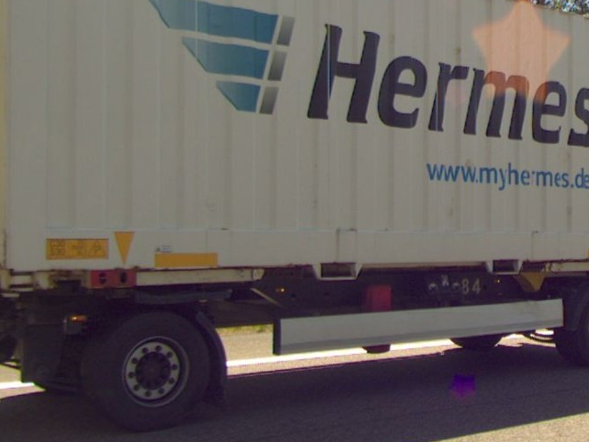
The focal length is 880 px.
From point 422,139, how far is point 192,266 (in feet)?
8.29

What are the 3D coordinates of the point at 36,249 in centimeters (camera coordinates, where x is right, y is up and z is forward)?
(-206, -23, 773)

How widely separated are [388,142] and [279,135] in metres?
1.11

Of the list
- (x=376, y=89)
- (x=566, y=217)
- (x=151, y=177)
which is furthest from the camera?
(x=566, y=217)

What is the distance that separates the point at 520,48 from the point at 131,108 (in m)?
4.09

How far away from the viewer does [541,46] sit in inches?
354

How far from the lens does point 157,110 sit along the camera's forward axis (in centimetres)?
695

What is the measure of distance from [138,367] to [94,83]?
2283mm

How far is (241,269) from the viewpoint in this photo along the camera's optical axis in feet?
24.1

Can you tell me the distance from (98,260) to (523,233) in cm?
425

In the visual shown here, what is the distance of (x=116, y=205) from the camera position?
6747 mm

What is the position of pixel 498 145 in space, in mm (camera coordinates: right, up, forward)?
(2028, 734, 8665)

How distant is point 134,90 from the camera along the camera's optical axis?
691cm

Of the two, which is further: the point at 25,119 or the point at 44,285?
the point at 25,119

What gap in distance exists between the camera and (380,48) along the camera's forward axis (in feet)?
26.3

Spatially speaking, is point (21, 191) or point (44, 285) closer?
point (44, 285)

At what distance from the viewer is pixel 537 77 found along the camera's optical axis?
352 inches

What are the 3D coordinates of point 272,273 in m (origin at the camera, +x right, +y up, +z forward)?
(-0.17, -0.41, 7.47)

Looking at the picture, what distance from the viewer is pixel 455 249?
27.4 ft

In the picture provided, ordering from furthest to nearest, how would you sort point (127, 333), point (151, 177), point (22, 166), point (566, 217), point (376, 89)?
point (566, 217) → point (22, 166) → point (376, 89) → point (127, 333) → point (151, 177)

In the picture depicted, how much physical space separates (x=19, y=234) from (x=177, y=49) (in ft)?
8.46

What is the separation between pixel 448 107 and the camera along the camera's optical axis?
8332mm

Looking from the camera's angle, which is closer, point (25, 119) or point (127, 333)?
point (127, 333)
